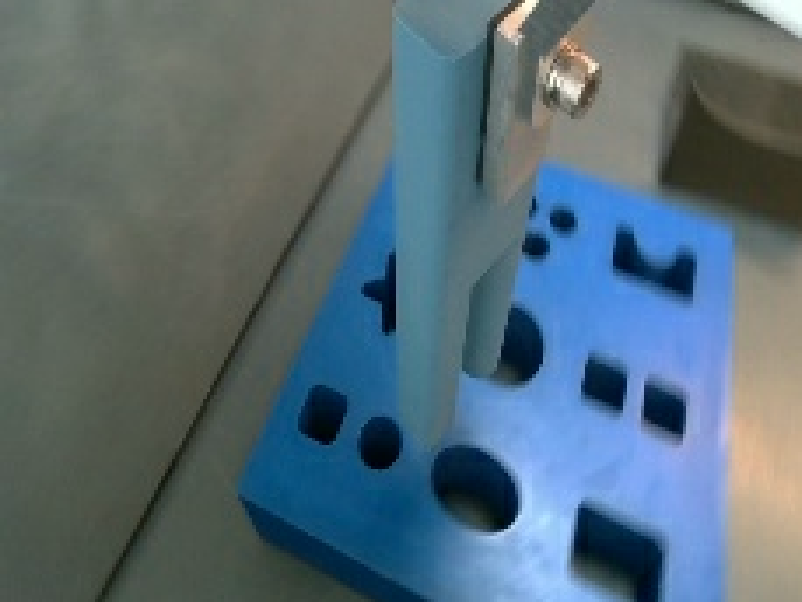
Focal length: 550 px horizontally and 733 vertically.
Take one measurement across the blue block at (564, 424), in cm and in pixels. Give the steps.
Real size ≈ 24.2 cm
Edges: (272, 418), (727, 428)
Size in the image = √((727 − 272)² + (428 − 418)²) = 455 px
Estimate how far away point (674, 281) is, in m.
0.364
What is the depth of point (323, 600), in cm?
29.1
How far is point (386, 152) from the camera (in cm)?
46.0
